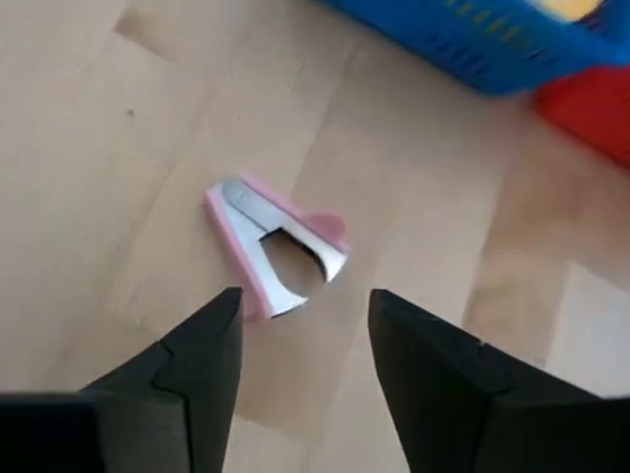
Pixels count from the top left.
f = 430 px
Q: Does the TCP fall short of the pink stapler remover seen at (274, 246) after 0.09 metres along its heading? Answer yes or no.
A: no
